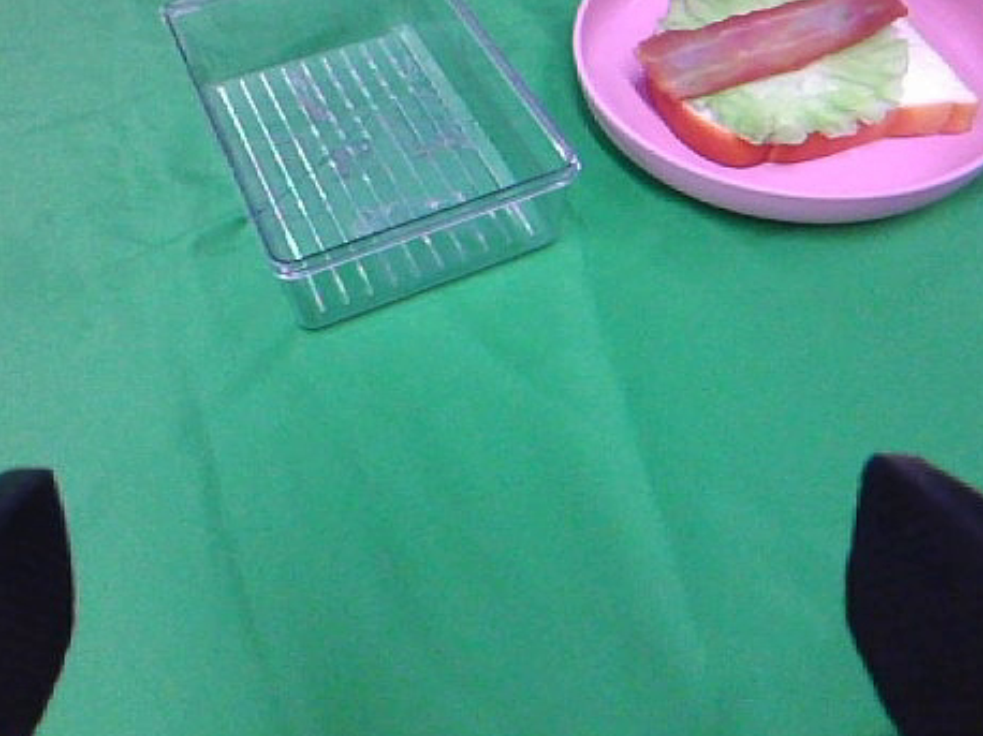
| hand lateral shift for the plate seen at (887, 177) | 198mm right. |
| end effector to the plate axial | 356mm. |
